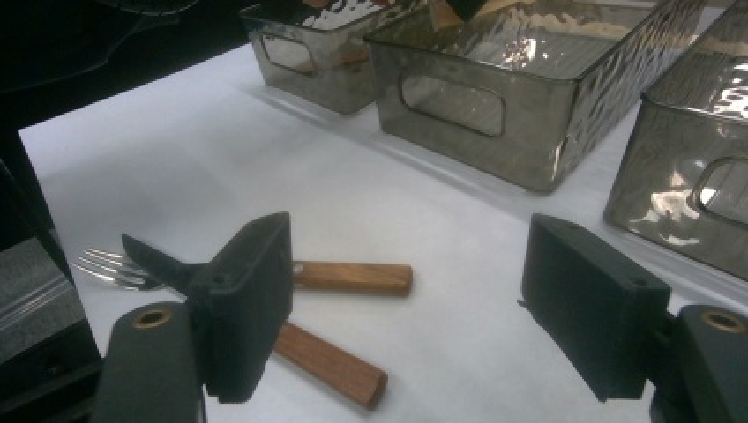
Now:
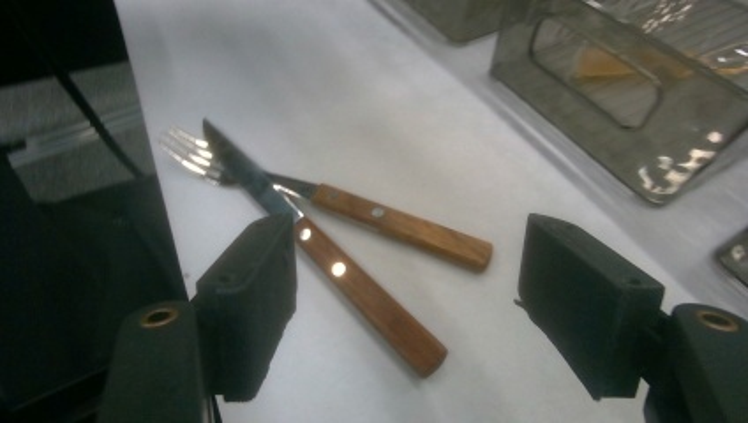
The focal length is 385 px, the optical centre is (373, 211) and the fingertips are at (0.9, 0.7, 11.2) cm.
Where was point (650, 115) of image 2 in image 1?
[504, 120]
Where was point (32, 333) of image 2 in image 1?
out of view
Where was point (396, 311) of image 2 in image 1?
[330, 352]
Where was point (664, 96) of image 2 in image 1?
[506, 102]
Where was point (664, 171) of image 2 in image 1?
[539, 163]
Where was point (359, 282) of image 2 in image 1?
[289, 335]
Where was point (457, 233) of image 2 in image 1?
[375, 265]
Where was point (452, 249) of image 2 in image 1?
[373, 280]
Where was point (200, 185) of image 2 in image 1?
[123, 295]
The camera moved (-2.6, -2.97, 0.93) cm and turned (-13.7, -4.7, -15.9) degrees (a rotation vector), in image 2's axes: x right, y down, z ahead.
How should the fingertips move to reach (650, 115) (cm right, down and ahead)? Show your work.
Match in image 1: (504, 120)
Lens distortion: small
Without the rotation = (504, 120) rotated by (13.7, 4.7, 15.9) degrees = (589, 61)
Parallax in x = 589 − 650 = -61 px
Pixels from centre = 589 − 373 = 216 px
Depth = (focal length × move right − pixels from centre × move ahead) ÷ parallax = (385 × (-2.6) − 216 × 0.93) ÷ (-61) = (-1001 − 200.88) ÷ (-61) = -1201.88 ÷ (-61) = 19.7 cm
Right of the camera ≈ 14.3 cm
Down from the camera ≈ -5.0 cm
Offset = (right, down, depth) − fingertips = (14.3, -5.0, 19.7) − (0.9, 0.7, 11.2) = (13.4, -5.7, 8.5) cm
Between the fingers? no
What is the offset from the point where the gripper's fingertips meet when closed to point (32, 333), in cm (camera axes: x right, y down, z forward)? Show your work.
Match in image 1: out of view, so can't triangulate
Depth by eye ≈ 18.5 cm
Right of the camera ≈ -16.5 cm
Down from the camera ≈ 6.0 cm
Offset = (right, down, depth) − fingertips = (-16.5, 6.0, 18.5) − (0.9, 0.7, 11.2) = (-17.4, 5.3, 7.3) cm
Between the fingers? no
